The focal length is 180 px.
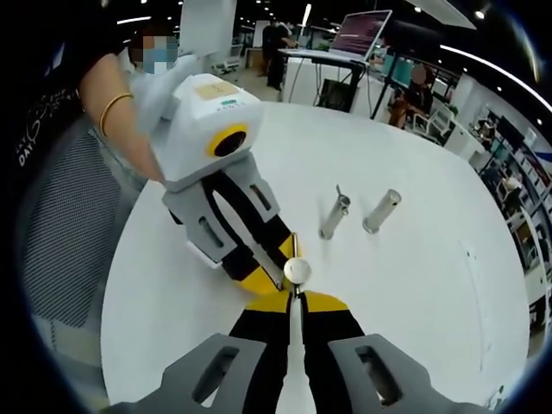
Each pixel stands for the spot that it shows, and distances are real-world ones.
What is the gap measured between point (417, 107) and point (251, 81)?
299.9 centimetres

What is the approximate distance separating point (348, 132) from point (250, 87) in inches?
122.19

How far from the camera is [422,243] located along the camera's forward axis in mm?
222

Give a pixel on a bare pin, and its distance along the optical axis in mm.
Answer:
[382,211], 195 mm

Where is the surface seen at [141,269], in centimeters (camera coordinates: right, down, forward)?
(-16.7, 6.7, 15.1)

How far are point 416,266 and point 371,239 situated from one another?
0.268ft

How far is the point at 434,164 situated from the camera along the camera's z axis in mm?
405

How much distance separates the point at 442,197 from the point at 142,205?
579 millimetres

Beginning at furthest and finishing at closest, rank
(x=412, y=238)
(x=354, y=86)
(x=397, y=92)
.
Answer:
(x=397, y=92)
(x=354, y=86)
(x=412, y=238)

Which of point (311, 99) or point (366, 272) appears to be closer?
point (366, 272)

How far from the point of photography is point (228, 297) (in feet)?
0.509

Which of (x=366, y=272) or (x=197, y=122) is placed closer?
(x=197, y=122)

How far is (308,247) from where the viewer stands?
0.201 m

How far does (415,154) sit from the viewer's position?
1.331 ft

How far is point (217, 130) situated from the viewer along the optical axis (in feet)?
0.258

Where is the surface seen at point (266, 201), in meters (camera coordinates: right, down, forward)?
(-0.018, -0.008, 0.155)

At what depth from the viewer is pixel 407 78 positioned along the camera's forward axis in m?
1.010

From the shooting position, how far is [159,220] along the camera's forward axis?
19.3 centimetres
